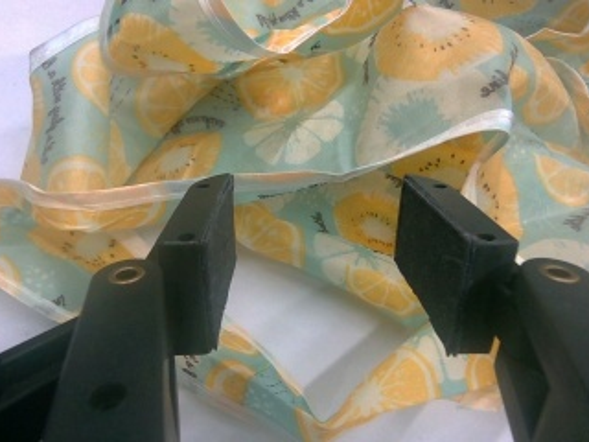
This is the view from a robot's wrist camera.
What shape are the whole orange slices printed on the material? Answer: The whole orange slices are round.
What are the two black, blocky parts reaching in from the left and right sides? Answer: They are the fingers of the gripper.
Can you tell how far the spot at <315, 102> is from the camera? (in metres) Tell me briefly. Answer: Roughly 0.163 m.
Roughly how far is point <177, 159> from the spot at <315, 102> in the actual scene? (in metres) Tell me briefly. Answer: 0.060 m
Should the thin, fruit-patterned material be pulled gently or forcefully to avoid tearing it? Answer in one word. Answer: Gently
